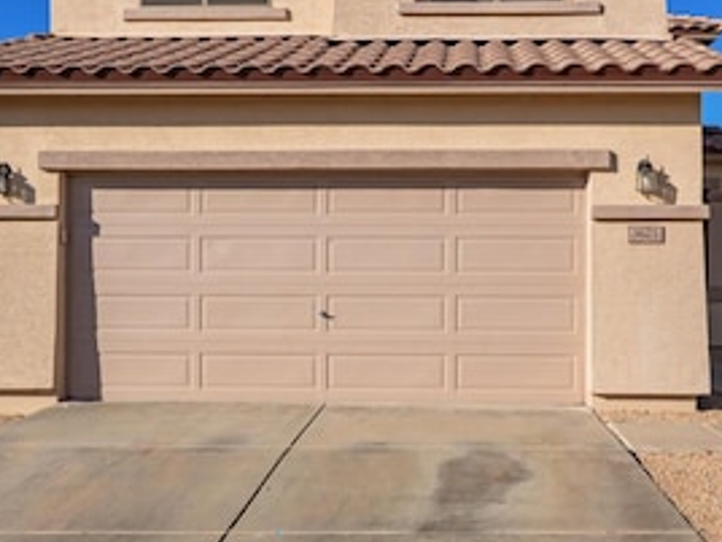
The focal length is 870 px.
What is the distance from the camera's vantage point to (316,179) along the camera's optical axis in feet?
30.4

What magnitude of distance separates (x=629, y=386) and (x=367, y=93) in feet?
13.2

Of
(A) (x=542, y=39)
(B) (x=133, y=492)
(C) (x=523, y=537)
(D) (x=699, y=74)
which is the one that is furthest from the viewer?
(A) (x=542, y=39)

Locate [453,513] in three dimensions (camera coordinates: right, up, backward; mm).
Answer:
(608, -1567, -5583)

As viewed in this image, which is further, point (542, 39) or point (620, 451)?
point (542, 39)

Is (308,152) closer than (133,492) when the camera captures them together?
No

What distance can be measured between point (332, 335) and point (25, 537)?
4316 mm

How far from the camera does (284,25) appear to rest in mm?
11364

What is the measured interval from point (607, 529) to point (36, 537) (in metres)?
3.45

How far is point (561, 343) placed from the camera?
8.97m

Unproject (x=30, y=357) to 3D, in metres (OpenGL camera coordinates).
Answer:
(-3.38, -0.89, -9.18)

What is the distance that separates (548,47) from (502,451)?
507 cm

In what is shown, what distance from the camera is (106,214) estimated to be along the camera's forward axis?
9.46 m

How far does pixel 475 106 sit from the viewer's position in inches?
355

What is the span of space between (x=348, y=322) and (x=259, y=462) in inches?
101

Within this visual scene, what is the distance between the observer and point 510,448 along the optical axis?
7.18m

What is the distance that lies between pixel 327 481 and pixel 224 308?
3.39 m

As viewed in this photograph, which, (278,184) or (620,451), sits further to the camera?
(278,184)

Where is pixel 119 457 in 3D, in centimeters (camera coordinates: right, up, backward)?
(-192, -149, -709)

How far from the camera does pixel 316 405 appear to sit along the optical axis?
9.11 m

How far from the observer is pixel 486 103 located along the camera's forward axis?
8996 millimetres

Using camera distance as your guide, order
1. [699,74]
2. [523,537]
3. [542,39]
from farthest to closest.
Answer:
[542,39], [699,74], [523,537]

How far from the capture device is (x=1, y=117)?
31.0 feet
